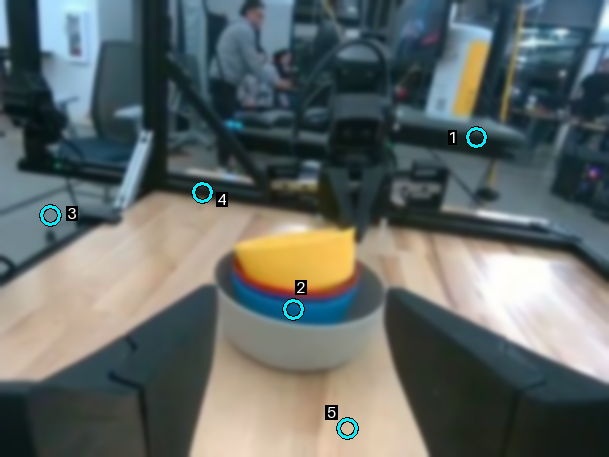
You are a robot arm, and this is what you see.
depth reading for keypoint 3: 253.5 cm.
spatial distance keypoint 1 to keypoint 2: 85.8 cm.
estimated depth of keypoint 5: 29.9 cm.
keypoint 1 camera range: 101.9 cm.
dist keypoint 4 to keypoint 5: 53.5 cm.
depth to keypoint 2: 32.4 cm.
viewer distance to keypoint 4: 74.0 cm.
